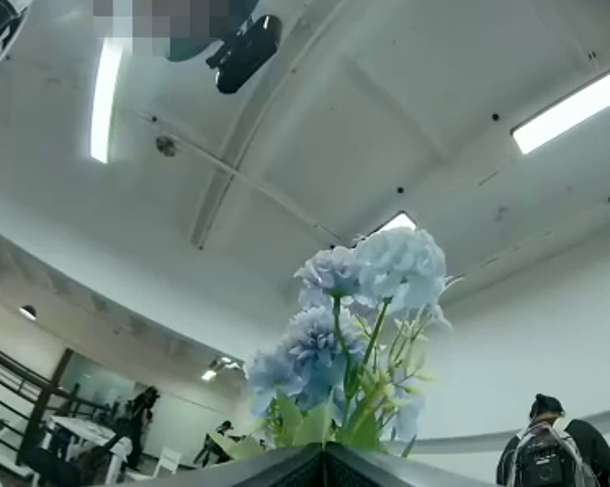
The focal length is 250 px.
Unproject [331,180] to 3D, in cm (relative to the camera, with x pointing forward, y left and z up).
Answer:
(256.2, -25.5, 63.8)

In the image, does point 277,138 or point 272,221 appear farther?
point 272,221

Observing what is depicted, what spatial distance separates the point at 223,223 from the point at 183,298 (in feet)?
3.464

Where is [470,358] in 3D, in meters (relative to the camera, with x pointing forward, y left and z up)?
(2.030, -1.721, -1.098)

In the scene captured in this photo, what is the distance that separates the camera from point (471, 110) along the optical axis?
1.770m

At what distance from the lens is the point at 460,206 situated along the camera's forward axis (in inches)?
87.48

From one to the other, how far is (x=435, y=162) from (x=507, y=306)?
161.1cm

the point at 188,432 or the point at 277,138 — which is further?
the point at 188,432

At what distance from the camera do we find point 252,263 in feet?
11.724

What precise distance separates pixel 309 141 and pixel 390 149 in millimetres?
725

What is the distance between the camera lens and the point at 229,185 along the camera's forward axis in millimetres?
2735

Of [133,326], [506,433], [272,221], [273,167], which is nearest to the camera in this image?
[506,433]

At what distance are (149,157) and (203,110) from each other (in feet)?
3.241

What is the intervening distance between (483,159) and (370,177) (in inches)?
40.87

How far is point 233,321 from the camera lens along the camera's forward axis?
3.087 meters

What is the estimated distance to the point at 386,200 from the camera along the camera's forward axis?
251.7cm

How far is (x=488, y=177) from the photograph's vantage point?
1.974m

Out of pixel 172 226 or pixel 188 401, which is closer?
pixel 172 226

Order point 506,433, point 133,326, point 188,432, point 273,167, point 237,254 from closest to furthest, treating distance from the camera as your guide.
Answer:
1. point 506,433
2. point 273,167
3. point 237,254
4. point 188,432
5. point 133,326

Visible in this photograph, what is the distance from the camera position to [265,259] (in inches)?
136.38

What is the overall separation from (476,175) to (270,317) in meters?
2.980

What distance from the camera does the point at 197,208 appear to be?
3.026m

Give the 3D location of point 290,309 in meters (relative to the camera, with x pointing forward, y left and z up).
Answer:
(3.608, 0.230, -0.975)
